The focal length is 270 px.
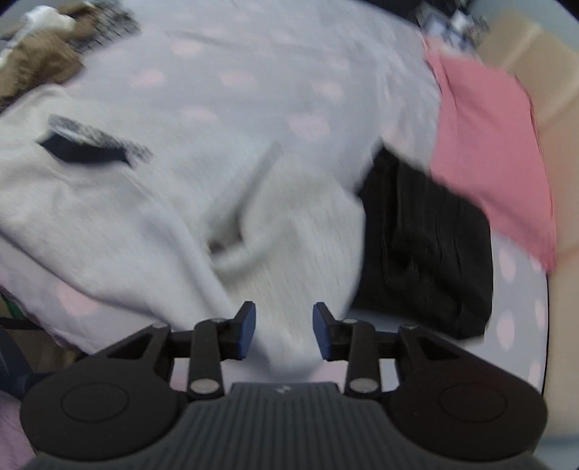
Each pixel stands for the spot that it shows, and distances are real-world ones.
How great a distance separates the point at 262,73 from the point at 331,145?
23.0 cm

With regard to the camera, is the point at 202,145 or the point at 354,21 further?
the point at 354,21

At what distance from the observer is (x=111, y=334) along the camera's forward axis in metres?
0.263

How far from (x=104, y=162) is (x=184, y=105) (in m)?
0.171

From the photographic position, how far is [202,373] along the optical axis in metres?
0.062

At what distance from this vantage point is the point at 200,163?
359 millimetres

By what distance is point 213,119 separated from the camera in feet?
1.326

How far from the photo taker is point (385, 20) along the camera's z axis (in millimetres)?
930

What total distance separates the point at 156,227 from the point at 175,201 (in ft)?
0.134

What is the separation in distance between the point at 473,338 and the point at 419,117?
0.518 meters

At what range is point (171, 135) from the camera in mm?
368

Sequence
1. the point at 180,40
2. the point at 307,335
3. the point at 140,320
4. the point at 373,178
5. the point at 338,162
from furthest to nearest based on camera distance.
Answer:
the point at 180,40 > the point at 338,162 > the point at 373,178 > the point at 140,320 > the point at 307,335

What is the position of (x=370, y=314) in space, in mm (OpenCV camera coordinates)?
(109, 91, 329)

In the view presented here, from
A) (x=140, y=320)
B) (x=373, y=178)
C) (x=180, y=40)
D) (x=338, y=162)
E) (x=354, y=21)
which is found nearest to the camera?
(x=140, y=320)

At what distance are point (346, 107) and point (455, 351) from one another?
0.532 m

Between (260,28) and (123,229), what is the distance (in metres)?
0.672

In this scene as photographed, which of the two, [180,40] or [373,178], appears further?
[180,40]

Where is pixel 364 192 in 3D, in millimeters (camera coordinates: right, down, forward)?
(104, -66, 342)

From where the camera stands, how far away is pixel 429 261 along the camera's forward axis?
10.77 inches

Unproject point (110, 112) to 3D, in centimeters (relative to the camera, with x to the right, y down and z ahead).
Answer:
(-30.8, -23.1, 36.4)

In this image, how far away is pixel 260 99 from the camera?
0.447 meters

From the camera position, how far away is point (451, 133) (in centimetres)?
53.8

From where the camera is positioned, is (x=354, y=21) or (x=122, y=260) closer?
(x=122, y=260)
